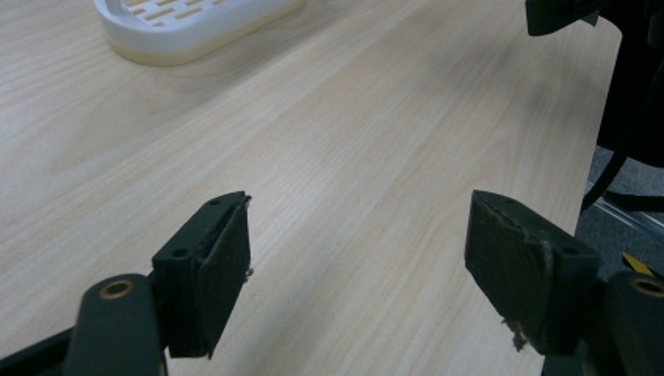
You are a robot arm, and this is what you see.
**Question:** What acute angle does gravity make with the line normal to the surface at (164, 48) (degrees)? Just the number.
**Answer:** 88

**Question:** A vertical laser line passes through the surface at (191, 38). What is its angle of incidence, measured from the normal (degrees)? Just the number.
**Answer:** 80

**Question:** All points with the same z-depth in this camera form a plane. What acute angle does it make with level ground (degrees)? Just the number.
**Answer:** 35

